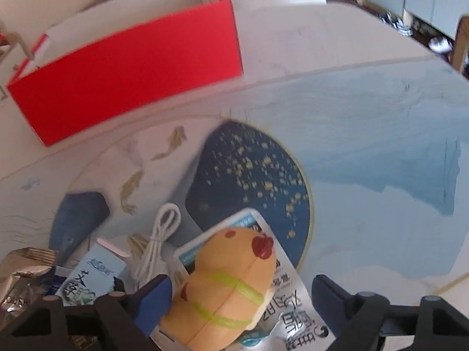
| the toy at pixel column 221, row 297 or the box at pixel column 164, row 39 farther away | The box. |
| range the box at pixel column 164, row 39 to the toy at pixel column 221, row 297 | 11 in. |
